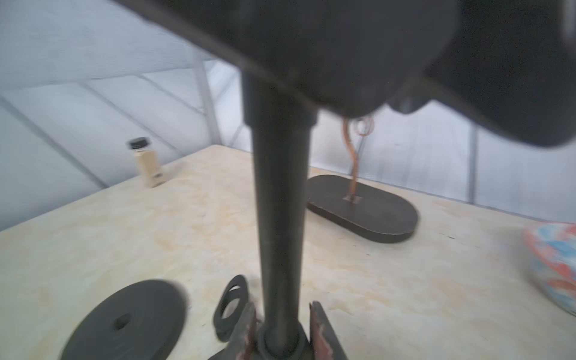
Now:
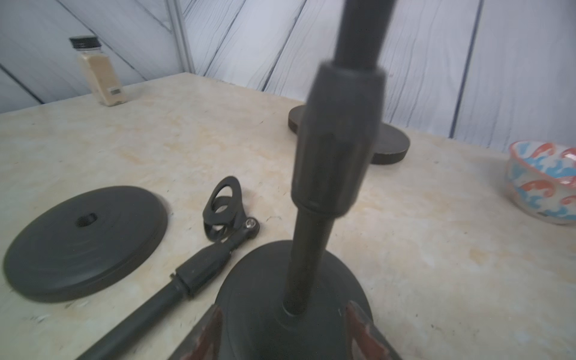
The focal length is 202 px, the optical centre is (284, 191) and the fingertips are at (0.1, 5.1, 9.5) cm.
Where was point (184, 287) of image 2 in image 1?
out of view
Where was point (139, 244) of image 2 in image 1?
[159, 348]
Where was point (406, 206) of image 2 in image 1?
[415, 298]
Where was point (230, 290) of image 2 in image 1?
out of view
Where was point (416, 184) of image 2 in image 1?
[427, 269]
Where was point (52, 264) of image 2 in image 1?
out of view
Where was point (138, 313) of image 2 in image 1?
out of view
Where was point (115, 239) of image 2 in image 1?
[141, 341]
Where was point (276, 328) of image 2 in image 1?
out of view
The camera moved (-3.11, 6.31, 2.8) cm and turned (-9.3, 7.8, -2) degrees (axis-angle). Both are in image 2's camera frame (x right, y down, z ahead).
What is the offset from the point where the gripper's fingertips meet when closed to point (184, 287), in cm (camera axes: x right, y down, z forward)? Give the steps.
Match in image 1: out of view, so can't triangulate
Depth ≈ 14.3 cm
Right of the camera ≈ -7.1 cm
Down from the camera ≈ 6.3 cm
From the fingertips = (right, down, depth) - fingertips = (-7.1, 6.3, 14.3) - (0.1, 5.1, 9.5) = (-7.2, 1.2, 4.8) cm
Between the fingers? no
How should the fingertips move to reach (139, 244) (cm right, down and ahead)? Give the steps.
Match in image 1: (159, 348)
Lens distortion: small, but non-square pixels can throw off triangulation
Depth ≈ 16.8 cm
Right of the camera ≈ -12.1 cm
Down from the camera ≈ 4.1 cm
From the fingertips = (right, down, depth) - fingertips = (-12.1, 4.1, 16.8) - (0.1, 5.1, 9.5) = (-12.2, -1.0, 7.3) cm
Between the fingers? no
